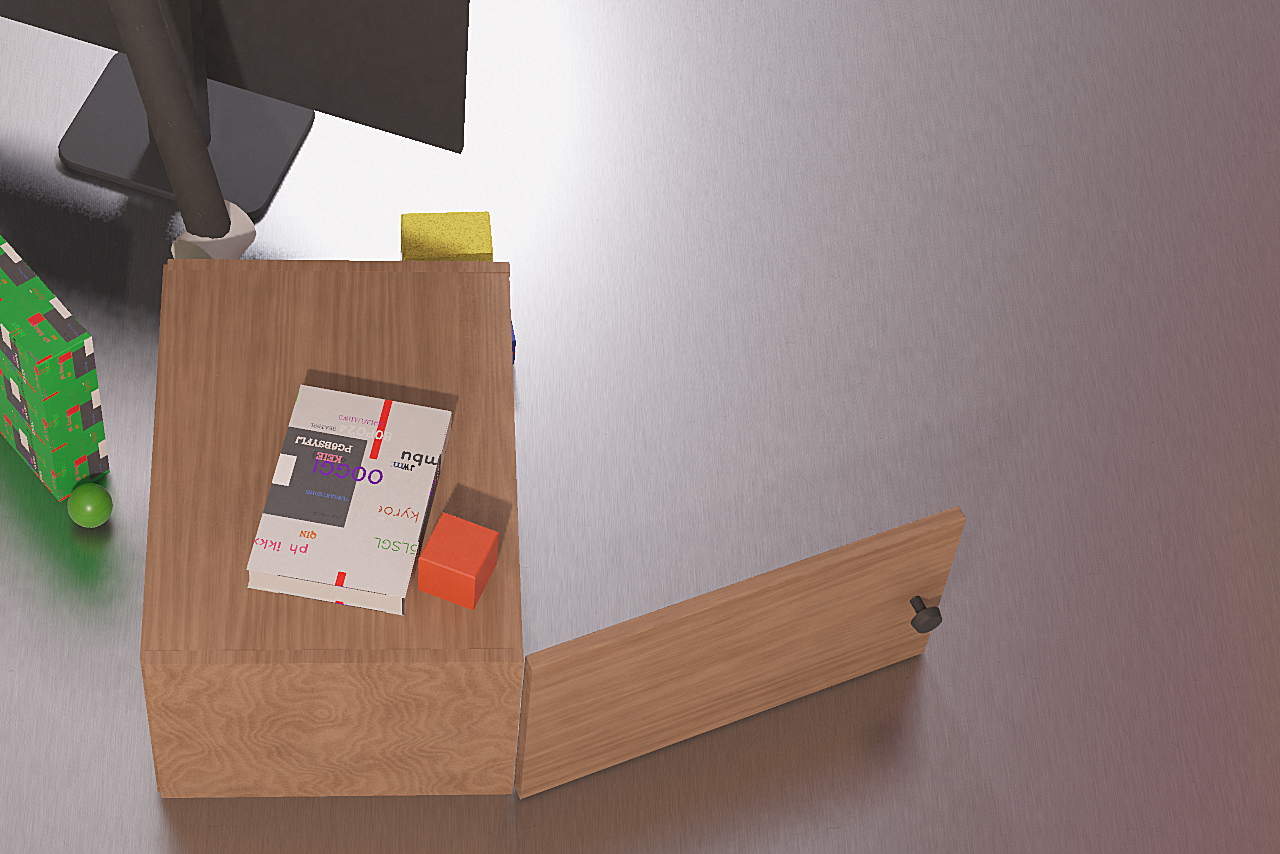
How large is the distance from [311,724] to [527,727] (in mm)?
175

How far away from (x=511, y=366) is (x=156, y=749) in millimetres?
434

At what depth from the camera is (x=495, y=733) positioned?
2236mm

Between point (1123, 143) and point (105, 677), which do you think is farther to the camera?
point (1123, 143)

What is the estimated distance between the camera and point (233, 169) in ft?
8.831

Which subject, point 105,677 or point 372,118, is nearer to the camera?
point 105,677

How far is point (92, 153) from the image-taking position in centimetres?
268.9

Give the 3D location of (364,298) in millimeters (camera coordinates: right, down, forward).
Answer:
(-237, -111, 2346)

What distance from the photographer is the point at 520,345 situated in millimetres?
2605

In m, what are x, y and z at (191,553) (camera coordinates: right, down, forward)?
(-0.359, 0.101, 2.180)

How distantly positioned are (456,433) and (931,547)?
0.408 metres

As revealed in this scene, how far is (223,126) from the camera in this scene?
2723 mm

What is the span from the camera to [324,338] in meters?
2.317

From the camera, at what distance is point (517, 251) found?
8.768 ft

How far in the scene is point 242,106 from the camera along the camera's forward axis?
2.741 m

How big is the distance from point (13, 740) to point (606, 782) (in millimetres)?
505

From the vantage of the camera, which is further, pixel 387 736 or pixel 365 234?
pixel 365 234
